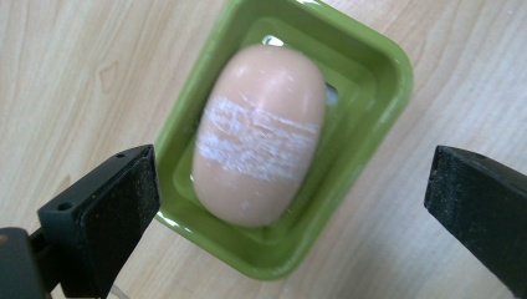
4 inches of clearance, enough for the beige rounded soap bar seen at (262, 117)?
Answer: Yes
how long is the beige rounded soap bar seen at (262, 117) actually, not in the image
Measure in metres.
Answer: 0.087 metres
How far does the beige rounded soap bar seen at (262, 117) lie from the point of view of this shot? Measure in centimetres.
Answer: 12.0 centimetres
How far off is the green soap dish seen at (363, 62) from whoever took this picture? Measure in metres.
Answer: 0.130 metres
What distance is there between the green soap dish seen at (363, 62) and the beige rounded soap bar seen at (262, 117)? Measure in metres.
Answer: 0.057 metres
